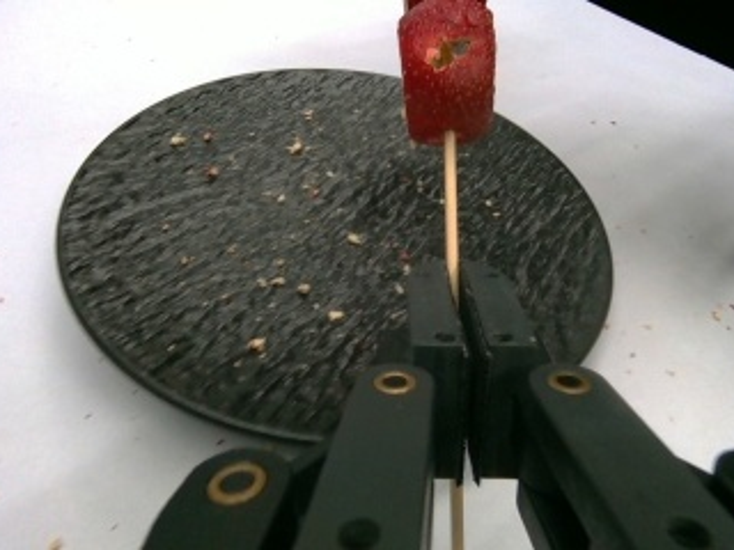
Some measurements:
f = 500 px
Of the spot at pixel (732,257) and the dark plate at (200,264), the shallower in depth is the dark plate at (200,264).
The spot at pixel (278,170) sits 226 mm from the camera.
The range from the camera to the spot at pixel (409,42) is 100 mm.
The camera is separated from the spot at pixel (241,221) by 202 mm.
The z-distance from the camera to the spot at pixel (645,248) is 232 mm.
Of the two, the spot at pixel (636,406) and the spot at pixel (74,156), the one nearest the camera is the spot at pixel (636,406).
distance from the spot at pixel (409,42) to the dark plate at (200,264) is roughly 115 mm
